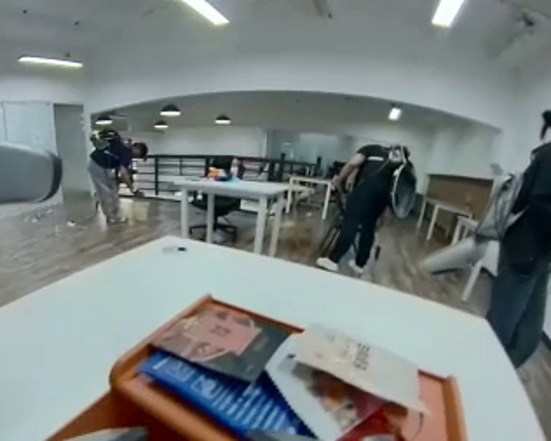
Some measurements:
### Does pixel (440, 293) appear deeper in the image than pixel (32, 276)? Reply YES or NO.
YES

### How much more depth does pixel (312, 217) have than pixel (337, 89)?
0.93 m, approximately.

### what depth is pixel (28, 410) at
The camera is 0.12 m from pixel (28, 410).

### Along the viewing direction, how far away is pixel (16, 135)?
Approximately 3.50 m.

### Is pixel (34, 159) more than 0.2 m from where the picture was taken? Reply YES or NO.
NO

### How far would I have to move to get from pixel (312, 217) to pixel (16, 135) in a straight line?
About 5.67 m, straight-line.

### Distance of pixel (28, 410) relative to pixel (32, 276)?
The distance is about 2.41 m.

